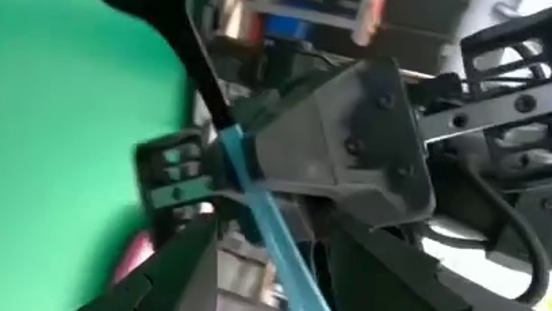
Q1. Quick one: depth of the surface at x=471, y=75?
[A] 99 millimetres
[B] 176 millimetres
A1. B

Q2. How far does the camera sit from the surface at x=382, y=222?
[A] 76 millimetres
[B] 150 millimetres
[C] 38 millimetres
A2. B

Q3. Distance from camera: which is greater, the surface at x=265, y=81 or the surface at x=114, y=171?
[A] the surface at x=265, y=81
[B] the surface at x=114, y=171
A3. A

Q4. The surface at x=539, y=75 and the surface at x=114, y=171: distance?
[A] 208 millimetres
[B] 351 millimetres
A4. B

